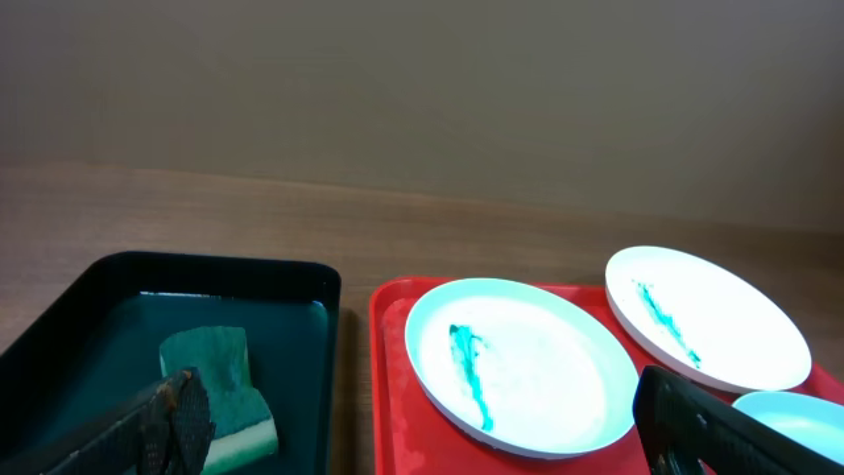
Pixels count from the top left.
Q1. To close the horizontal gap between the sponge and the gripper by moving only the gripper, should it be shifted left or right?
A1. Left.

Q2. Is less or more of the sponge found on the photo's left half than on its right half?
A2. More.

